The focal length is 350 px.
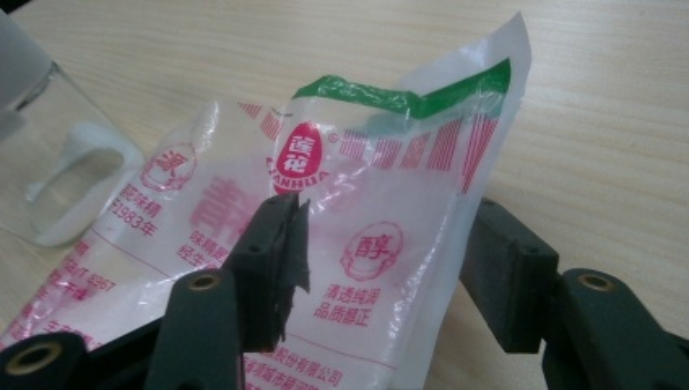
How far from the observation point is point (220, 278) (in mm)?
67

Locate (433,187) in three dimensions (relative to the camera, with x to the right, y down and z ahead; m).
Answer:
(0.027, -0.002, 0.109)

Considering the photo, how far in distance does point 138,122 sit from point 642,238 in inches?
11.28

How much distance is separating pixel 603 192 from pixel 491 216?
0.277 ft

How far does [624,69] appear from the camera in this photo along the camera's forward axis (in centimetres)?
17.3

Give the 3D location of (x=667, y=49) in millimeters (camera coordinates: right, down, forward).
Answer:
(159, -72, 174)

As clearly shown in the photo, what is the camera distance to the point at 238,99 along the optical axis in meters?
0.23

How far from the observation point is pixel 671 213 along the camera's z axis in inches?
5.00

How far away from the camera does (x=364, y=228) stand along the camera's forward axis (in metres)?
0.11

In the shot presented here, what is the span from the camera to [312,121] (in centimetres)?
14.1

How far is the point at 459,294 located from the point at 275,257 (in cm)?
8.3

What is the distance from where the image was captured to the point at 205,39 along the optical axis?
0.30 meters

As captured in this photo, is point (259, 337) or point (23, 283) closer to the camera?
point (259, 337)

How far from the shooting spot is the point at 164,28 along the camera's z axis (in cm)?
33.6

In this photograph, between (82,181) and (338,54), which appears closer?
(82,181)

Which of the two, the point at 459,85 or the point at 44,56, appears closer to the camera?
the point at 459,85

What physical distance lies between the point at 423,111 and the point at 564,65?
10.3 cm
